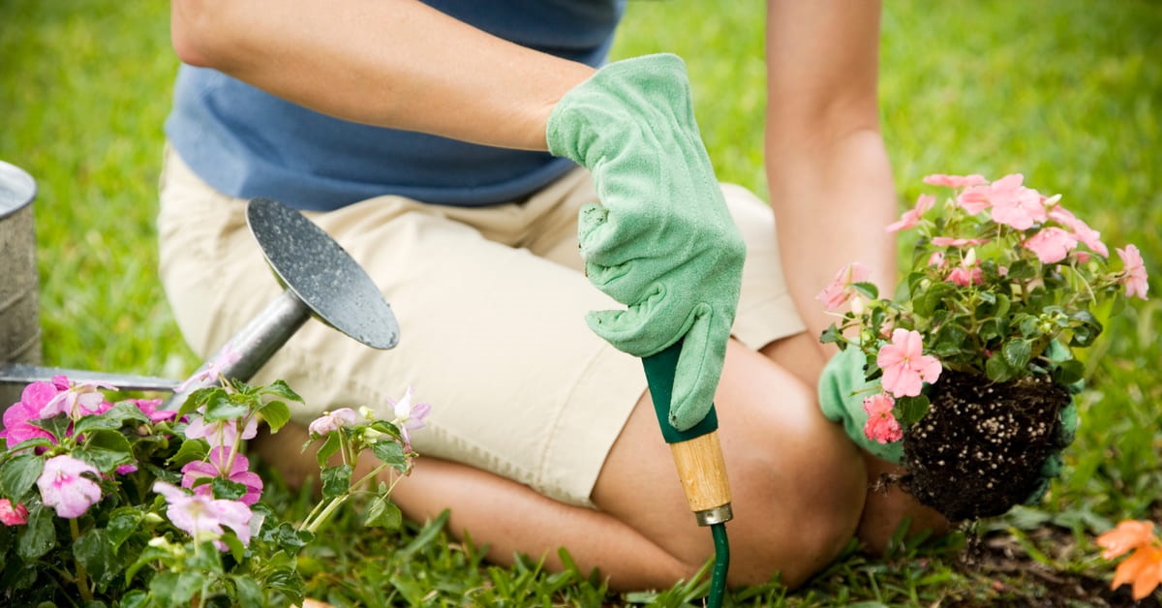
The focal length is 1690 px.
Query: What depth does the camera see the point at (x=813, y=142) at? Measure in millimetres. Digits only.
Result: 1203
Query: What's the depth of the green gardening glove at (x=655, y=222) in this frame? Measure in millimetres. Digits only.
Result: 877
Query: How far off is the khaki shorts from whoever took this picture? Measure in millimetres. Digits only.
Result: 1095
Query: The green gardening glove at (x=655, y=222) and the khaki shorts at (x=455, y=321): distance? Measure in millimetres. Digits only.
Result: 254
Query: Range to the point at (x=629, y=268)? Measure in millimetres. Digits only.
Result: 891
